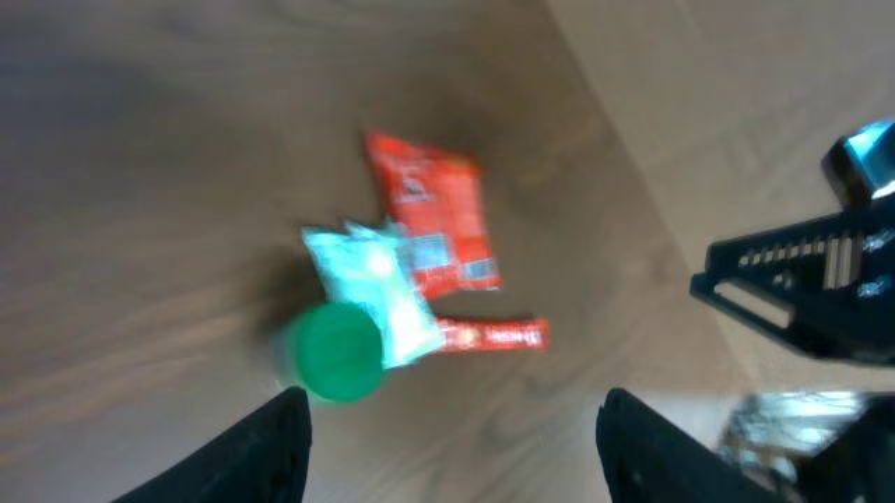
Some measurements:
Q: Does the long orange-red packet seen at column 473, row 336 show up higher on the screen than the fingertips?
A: yes
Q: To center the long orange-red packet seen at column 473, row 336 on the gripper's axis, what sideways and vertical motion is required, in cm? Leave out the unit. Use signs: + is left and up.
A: (-2.2, -19.8)
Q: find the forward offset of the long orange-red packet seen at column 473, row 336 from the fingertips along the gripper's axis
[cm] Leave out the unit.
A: 29.4
